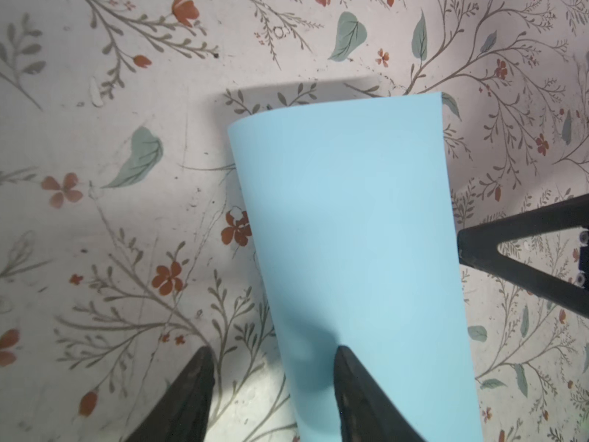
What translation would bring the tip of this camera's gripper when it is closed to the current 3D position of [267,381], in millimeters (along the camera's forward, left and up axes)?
(25, 4, -22)

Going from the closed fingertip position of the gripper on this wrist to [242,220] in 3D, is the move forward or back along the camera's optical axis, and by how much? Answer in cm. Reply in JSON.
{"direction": "forward", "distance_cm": 2.1}

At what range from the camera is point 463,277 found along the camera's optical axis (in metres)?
0.18

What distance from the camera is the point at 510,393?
204mm

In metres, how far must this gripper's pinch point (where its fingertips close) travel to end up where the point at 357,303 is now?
0.04

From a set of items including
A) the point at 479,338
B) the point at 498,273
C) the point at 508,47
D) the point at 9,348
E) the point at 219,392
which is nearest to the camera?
the point at 9,348

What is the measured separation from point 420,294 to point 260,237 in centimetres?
7.9

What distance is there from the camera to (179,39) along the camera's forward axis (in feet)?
0.34

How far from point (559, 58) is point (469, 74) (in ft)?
0.45

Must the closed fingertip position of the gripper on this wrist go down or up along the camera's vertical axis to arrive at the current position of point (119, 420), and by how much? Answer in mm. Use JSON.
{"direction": "down", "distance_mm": 23}

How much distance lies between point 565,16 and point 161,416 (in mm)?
422

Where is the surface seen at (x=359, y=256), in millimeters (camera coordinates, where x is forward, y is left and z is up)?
(104, -26, -14)

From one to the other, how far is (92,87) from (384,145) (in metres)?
0.12

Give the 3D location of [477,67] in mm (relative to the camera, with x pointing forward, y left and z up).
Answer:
(198, -137, 108)

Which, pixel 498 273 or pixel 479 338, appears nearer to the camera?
pixel 498 273

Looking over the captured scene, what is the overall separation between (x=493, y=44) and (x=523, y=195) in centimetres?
11.6

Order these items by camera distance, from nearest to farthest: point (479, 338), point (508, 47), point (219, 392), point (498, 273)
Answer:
point (219, 392), point (498, 273), point (479, 338), point (508, 47)

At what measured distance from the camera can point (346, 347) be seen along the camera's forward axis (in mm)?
91

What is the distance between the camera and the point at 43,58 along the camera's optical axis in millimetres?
83

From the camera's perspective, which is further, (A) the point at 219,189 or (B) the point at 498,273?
(B) the point at 498,273

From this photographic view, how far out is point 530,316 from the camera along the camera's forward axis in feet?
0.72

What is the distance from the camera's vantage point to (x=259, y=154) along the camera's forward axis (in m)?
0.09

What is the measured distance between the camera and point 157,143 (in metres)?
0.10

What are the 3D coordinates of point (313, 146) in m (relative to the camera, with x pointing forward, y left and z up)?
(0.097, -0.006, 0.027)

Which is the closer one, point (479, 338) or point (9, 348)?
point (9, 348)

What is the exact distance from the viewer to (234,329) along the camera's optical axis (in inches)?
4.42

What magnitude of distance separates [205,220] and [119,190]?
0.04 m
